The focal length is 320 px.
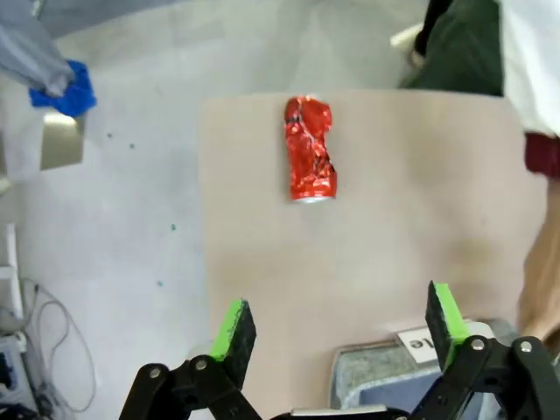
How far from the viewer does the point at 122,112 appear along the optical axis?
1.232 meters

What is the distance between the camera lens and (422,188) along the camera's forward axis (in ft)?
1.278

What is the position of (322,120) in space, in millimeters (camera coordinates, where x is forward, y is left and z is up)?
(344, -48, 106)

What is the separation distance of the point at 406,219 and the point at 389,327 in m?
0.142

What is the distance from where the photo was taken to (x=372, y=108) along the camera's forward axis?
0.395 metres

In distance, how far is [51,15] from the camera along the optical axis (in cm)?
126.2

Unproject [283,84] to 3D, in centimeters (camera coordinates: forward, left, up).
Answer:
(125.6, -1.7, 54.6)

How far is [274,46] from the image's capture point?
1269 millimetres

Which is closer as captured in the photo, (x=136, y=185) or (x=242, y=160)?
(x=242, y=160)

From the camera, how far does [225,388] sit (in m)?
0.083

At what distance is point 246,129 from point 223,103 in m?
0.048

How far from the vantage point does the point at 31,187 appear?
1.201 meters

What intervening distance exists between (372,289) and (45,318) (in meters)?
1.518

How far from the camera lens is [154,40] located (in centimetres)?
125.9

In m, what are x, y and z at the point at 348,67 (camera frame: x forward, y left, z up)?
(1.271, -0.302, 0.645)

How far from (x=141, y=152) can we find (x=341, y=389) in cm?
121.1

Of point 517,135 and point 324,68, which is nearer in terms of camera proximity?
point 517,135

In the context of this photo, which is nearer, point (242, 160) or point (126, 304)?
point (242, 160)

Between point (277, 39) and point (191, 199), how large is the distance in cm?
80.1

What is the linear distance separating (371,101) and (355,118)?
36 millimetres

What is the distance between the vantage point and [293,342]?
0.372 metres
